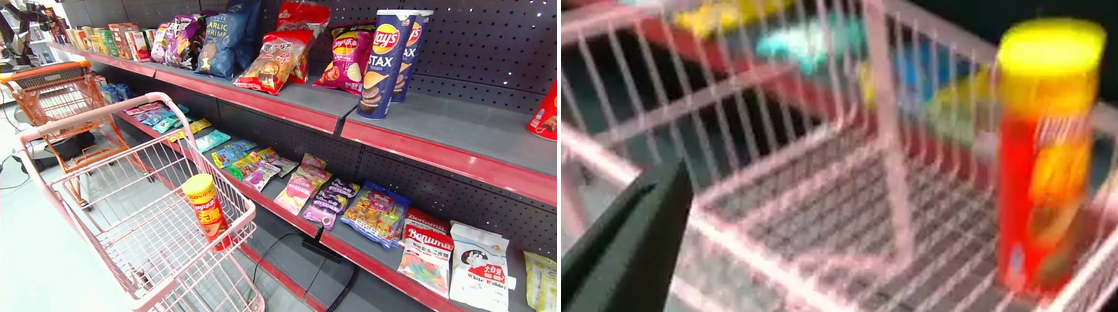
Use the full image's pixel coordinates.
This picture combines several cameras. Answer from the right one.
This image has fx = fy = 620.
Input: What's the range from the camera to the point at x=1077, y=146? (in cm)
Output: 43.0 centimeters
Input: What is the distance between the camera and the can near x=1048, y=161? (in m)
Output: 0.438 meters
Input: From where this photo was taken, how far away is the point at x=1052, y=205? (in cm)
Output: 45.8 centimeters
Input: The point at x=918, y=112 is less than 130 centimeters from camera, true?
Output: yes
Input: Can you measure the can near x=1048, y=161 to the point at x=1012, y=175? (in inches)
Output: 1.2 inches
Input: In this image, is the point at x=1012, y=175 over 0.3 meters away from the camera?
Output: yes
